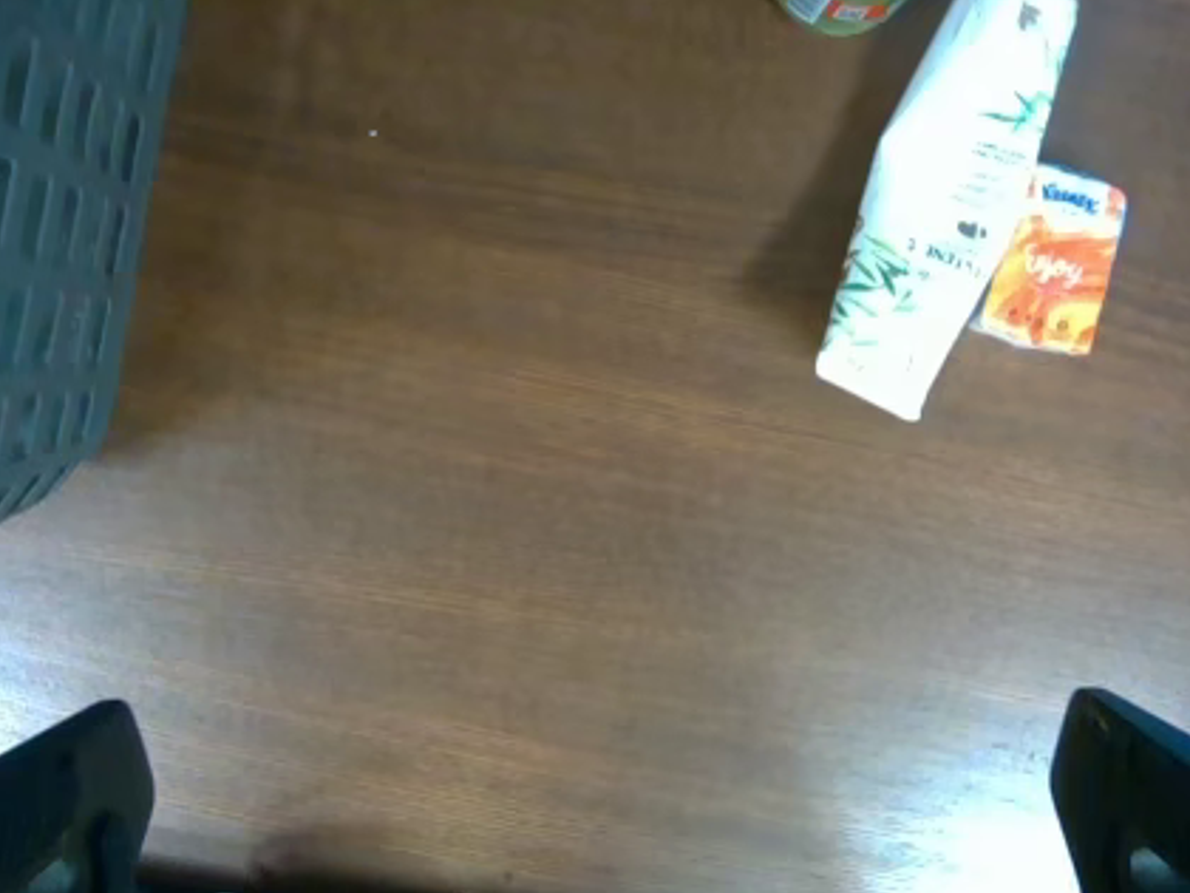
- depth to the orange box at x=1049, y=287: 40.0 cm
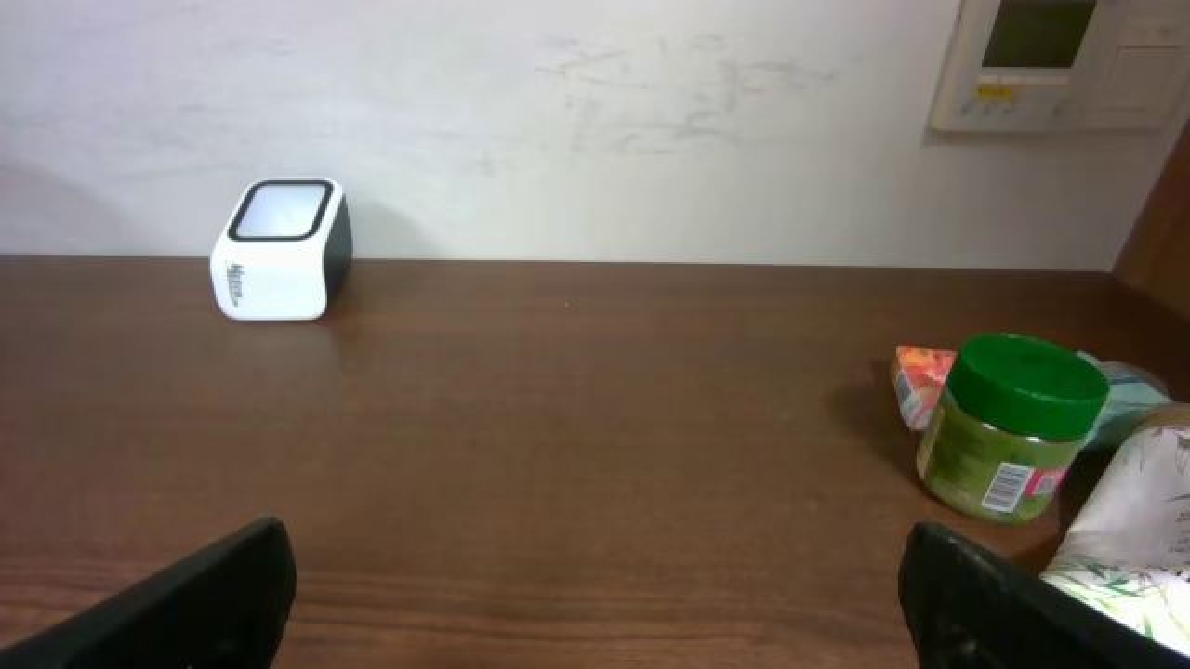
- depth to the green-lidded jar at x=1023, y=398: 28.5 cm
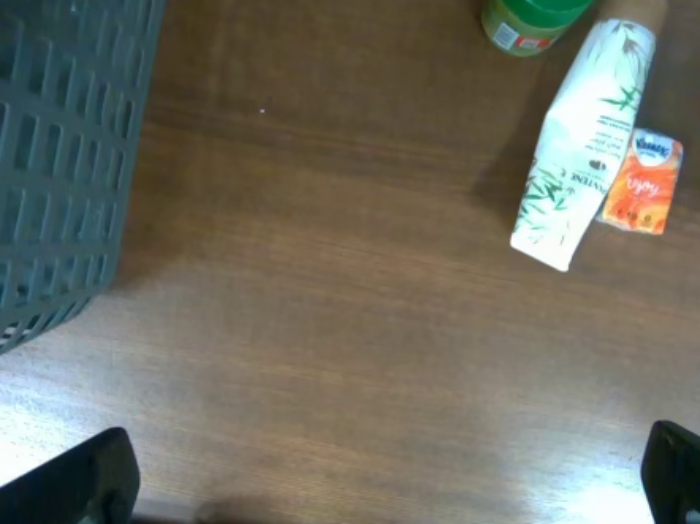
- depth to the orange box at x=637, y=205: 40.0 cm
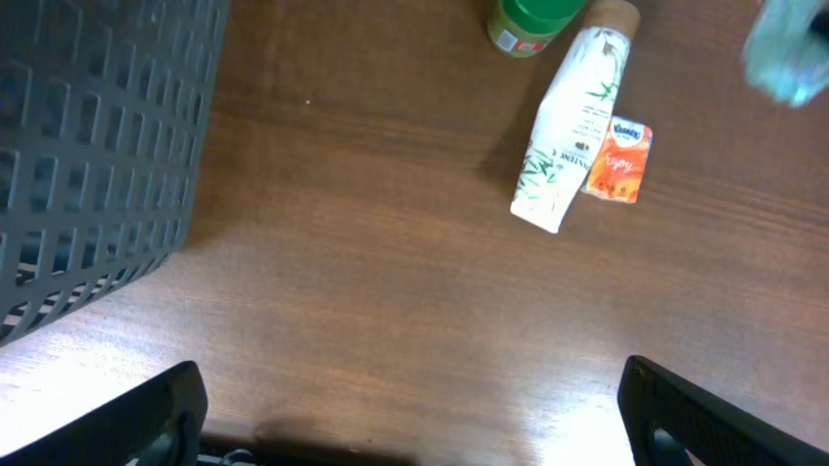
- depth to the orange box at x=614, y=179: 40.0 cm
